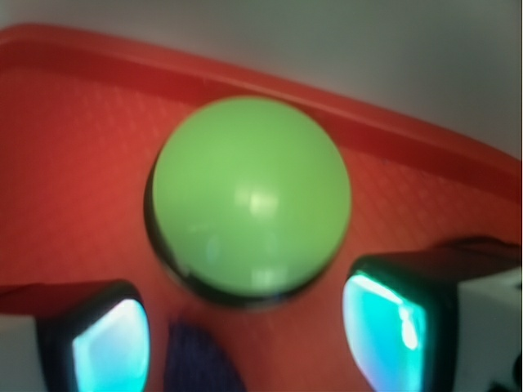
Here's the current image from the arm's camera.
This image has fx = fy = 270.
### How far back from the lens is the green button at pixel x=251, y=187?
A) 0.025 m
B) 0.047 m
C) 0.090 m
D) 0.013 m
C

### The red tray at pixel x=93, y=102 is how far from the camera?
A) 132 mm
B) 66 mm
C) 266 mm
A

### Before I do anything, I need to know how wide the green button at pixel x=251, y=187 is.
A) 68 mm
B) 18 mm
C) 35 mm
A

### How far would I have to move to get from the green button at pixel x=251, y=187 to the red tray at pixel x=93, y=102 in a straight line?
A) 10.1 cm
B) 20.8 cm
A

